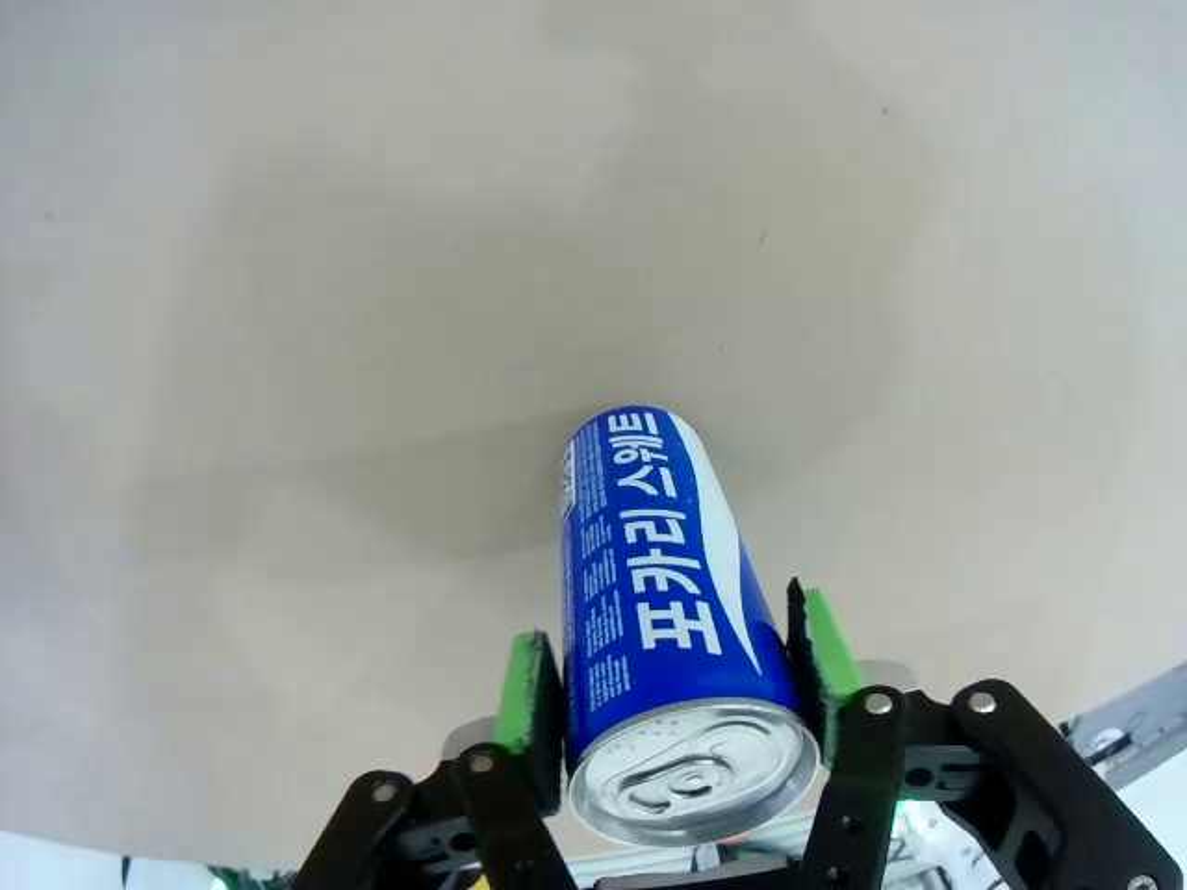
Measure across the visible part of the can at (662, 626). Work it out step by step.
Actual span ~ 4.3 cm
Edge pixels: (564, 659), (762, 593)
Apparent span = sqrt((762 - 564)**2 + (659 - 593)**2) = 209 px
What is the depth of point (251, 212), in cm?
18.2
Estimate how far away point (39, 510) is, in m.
0.232
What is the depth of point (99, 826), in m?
0.380
